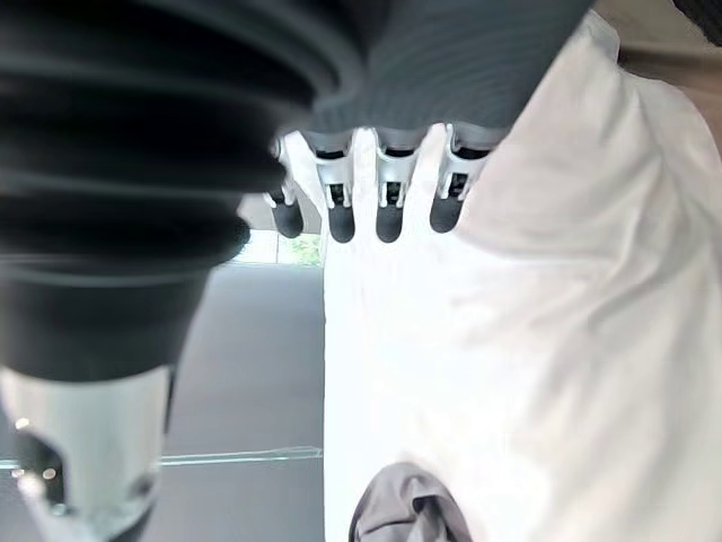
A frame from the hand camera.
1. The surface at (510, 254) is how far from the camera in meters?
0.307 m
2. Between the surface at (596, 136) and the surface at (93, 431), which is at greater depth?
The surface at (596, 136)
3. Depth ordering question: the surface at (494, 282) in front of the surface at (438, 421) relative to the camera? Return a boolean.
True
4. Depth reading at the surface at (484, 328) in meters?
0.317 m
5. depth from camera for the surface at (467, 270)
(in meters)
0.343 m
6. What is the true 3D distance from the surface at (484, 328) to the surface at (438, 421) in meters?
0.116 m
